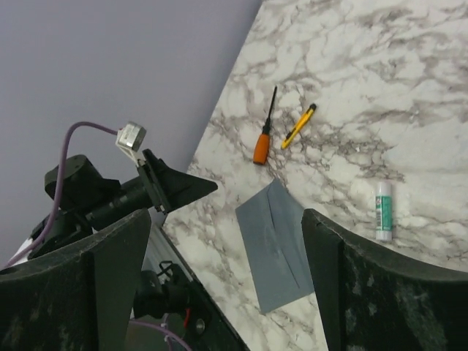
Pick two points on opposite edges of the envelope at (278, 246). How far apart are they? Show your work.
Physical size ≈ 21.8 cm
Endpoints: (264, 188), (292, 301)
Apparent size = √((292 - 264)² + (301 - 188)²) = 116 px
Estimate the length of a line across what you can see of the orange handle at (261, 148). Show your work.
Physical size ≈ 6.6 cm
Endpoints: (258, 164), (265, 134)
Apparent size = √((265 - 258)² + (164 - 134)²) = 31 px
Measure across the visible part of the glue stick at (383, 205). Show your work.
Physical size ≈ 8.2 cm
Endpoints: (383, 181), (384, 240)
Apparent size = √((384 - 383)² + (240 - 181)²) = 59 px
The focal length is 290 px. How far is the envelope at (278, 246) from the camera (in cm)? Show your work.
Distance = focal length × physical size / apparent size = 290 × 21.8 / 116 = 54.5 cm
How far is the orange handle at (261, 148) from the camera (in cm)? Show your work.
Distance = focal length × physical size / apparent size = 290 × 6.6 / 31 = 61.7 cm
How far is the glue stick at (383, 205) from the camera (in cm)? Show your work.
Distance = focal length × physical size / apparent size = 290 × 8.2 / 59 = 40.3 cm
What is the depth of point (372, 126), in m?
0.452
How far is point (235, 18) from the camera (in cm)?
80.5
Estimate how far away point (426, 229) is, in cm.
36.2
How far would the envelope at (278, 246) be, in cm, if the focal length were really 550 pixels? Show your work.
Distance = focal length × physical size / apparent size = 550 × 21.8 / 116 = 103.4 cm
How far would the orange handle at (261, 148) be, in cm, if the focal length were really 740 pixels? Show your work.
Distance = focal length × physical size / apparent size = 740 × 6.6 / 31 = 157.5 cm
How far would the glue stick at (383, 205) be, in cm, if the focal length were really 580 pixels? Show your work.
Distance = focal length × physical size / apparent size = 580 × 8.2 / 59 = 80.6 cm
